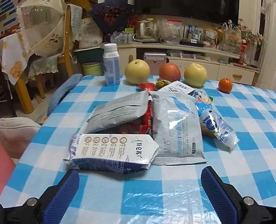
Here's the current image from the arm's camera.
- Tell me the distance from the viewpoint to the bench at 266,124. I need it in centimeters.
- Close to 31.3 cm.
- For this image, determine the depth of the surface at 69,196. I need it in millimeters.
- I'd estimate 83 mm.
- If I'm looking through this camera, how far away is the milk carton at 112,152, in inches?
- Its depth is about 8.3 in.
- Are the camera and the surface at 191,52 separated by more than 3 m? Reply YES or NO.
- NO.
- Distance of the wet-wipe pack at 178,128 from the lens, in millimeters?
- Around 244 mm.
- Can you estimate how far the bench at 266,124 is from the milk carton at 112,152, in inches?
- About 16.2 in, straight-line.
